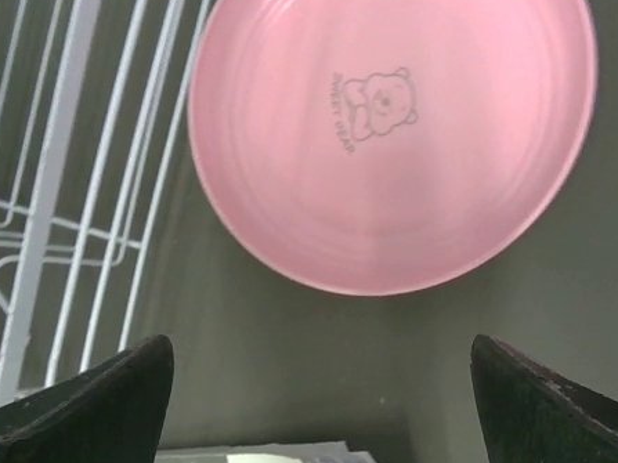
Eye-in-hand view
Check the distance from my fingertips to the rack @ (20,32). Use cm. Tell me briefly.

Something like 34.6 centimetres.

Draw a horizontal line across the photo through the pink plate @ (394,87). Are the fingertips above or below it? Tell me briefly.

The fingertips appear below the pink plate @ (394,87) in the photo.

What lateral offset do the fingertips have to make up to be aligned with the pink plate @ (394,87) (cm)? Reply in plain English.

3.4 centimetres to the right to line up with the pink plate @ (394,87).

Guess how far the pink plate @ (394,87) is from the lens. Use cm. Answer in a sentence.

I'd say 27.1 centimetres.

